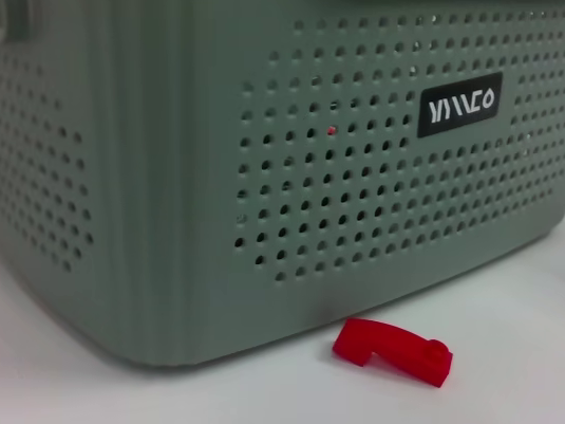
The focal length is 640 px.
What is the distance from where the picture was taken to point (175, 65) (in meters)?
0.211

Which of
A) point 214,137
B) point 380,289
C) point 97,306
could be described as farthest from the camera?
point 380,289

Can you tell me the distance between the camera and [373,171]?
0.280 m

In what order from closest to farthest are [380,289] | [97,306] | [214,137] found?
1. [214,137]
2. [97,306]
3. [380,289]

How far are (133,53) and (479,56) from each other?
0.538 ft

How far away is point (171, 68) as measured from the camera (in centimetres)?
21.1

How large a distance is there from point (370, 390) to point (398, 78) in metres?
0.130

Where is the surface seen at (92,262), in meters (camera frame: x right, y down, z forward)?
(-0.077, 0.021, 0.258)

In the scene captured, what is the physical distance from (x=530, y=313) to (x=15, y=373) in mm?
247

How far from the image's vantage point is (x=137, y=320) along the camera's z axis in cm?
25.5

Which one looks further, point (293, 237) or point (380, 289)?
point (380, 289)

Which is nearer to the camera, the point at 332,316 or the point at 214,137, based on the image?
the point at 214,137

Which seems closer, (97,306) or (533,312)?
(97,306)

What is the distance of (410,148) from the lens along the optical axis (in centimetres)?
28.9

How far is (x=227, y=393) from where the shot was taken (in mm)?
261

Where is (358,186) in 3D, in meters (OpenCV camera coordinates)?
(0.033, -0.011, 0.278)

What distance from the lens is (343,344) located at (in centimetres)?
28.5

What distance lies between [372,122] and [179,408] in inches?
5.52

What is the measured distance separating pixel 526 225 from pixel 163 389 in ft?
0.783

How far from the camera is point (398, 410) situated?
259 mm

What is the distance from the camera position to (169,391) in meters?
0.260

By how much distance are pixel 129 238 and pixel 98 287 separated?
1.32 inches

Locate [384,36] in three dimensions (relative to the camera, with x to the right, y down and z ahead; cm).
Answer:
(4.0, -6.9, 25.6)
